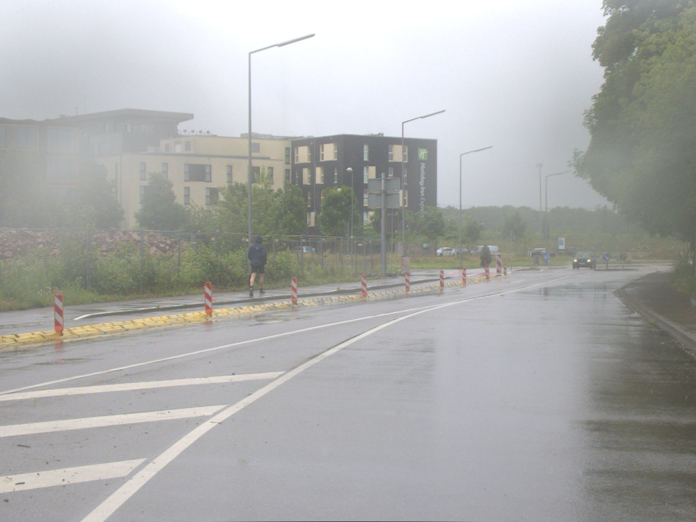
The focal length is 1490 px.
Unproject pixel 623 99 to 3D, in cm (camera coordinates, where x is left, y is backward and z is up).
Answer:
(-895, -4852, 520)

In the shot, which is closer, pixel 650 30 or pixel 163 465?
pixel 163 465

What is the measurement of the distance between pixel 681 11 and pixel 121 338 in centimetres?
2896

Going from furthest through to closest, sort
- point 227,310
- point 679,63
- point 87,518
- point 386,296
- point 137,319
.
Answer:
point 386,296, point 679,63, point 227,310, point 137,319, point 87,518

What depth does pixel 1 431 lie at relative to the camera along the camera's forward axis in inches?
457

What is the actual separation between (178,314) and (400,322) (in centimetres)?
517

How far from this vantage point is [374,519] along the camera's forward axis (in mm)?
8364

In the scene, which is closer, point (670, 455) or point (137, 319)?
point (670, 455)

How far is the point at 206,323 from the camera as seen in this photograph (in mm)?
31302

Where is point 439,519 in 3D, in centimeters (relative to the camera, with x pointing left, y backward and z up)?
(-52, -845, -145)

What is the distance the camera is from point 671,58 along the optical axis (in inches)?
1571

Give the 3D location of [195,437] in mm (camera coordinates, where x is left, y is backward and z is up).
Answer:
(1188, -11589, -1365)

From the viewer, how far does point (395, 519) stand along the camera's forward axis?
846cm

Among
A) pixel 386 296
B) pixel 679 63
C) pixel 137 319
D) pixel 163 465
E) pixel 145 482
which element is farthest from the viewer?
pixel 386 296

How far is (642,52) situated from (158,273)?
62.3ft

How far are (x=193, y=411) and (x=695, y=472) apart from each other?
15.4 feet

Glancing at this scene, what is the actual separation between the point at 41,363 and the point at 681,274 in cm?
3608

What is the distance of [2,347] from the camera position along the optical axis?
21764 millimetres

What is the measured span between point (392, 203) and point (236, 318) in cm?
4159

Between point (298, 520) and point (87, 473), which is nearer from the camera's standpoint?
point (298, 520)

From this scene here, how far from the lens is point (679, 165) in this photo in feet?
128

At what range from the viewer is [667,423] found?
13327mm

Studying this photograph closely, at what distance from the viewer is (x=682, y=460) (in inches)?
427
